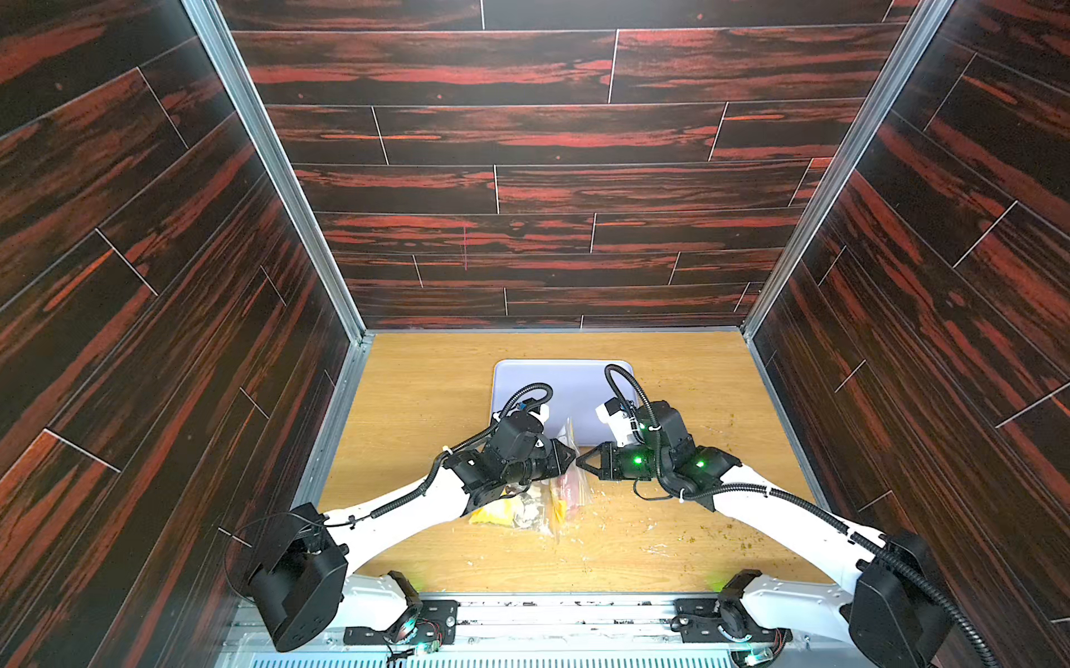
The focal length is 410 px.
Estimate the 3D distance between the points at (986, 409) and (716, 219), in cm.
59.7
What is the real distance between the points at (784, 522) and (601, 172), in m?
0.731
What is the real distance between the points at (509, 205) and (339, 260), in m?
0.482
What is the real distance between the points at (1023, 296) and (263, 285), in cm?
124.9
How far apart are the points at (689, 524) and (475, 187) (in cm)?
86.1
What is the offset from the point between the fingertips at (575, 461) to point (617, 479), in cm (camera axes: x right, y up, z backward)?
6.0, -0.8, 10.0
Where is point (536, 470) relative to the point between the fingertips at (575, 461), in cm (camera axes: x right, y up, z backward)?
-7.7, 0.6, 10.1
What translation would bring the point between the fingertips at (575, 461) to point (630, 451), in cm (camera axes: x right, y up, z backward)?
8.3, 3.7, 9.2
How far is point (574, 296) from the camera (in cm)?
116.0
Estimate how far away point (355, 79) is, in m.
0.742
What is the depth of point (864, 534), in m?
0.447
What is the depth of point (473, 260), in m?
1.048
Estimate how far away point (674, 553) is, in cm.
83.1
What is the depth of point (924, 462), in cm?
69.5
